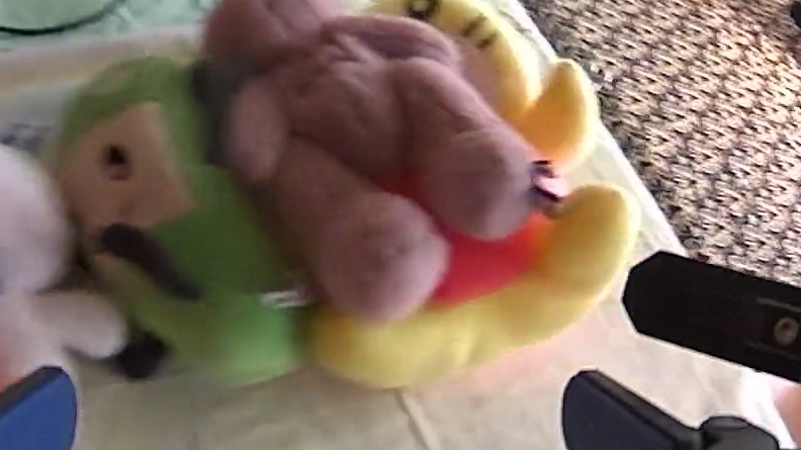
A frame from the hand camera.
1. If the yellow plush toy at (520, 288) tows the green plush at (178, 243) behind it, which way is the pair heading in the image, right or left?
right
2. Scanning the image column by column from right to left, which do you reach first, the yellow plush toy or the green plush?
the yellow plush toy
